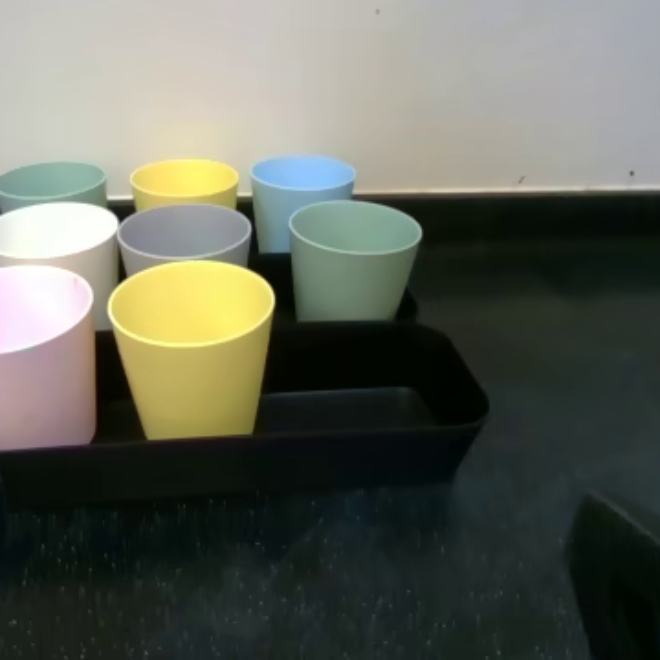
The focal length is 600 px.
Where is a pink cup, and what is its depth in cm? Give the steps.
Location: (2, 323)
Edges: (2, 268), (7, 448)
Size in the image = √((7 − 2)² + (448 − 268)²) = 180 px
Real size ≈ 8.6 cm
Depth = focal length × real size ÷ size in the image = 600 × 8.6 ÷ 180 = 28.7 cm
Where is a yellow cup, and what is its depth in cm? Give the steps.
Location: (189, 308)
Edges: (188, 261), (199, 434)
Size in the image = √((199 − 188)² + (434 − 261)²) = 173 px
Real size ≈ 8.4 cm
Depth = focal length × real size ÷ size in the image = 600 × 8.4 ÷ 173 = 29.1 cm
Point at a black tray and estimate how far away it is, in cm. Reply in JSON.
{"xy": [373, 409], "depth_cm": 33.9}
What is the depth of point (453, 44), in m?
0.435
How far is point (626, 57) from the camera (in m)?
0.455
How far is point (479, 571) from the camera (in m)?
0.251
